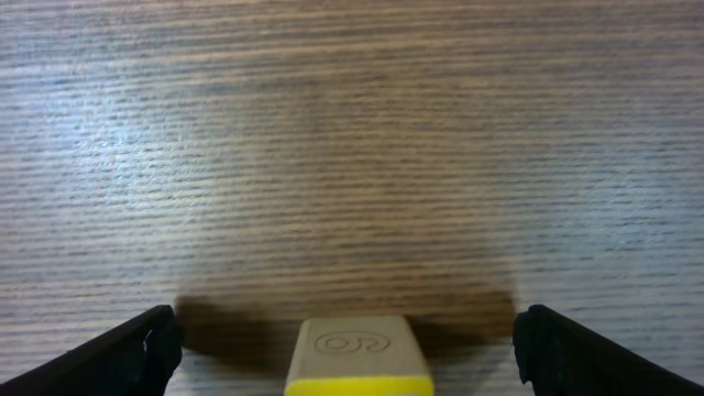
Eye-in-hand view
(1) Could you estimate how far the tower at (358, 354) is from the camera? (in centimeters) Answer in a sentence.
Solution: The distance between the lens and the tower at (358, 354) is 8.0cm.
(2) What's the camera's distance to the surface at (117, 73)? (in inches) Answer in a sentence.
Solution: The z-distance from the camera to the surface at (117, 73) is 3.9in.
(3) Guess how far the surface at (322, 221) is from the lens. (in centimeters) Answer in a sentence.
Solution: Relative to the camera, the surface at (322, 221) sits at a depth of 10.1cm.
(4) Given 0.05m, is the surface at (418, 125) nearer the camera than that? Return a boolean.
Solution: false
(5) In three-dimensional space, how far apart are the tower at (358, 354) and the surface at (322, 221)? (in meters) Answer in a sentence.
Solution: The 3D distance between the tower at (358, 354) and the surface at (322, 221) comes to 0.037m.
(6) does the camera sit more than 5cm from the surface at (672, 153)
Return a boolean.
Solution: true
